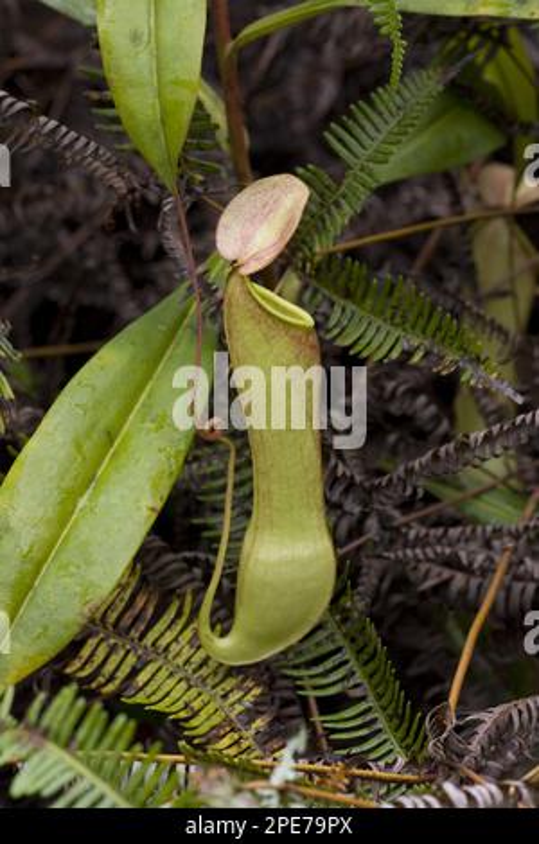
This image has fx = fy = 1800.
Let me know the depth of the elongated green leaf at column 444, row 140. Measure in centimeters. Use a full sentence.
The depth of the elongated green leaf at column 444, row 140 is 65.1 centimeters.
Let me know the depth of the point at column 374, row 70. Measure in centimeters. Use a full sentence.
The depth of the point at column 374, row 70 is 78.1 centimeters.
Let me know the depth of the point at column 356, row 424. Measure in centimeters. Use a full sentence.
The depth of the point at column 356, row 424 is 60.3 centimeters.
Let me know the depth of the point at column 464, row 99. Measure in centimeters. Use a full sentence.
The depth of the point at column 464, row 99 is 66.2 centimeters.
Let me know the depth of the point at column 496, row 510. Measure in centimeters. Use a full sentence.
The depth of the point at column 496, row 510 is 61.8 centimeters.
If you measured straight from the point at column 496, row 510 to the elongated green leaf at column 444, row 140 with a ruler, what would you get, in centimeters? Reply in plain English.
Straight-line distance, the point at column 496, row 510 to the elongated green leaf at column 444, row 140: 13.7 centimeters.
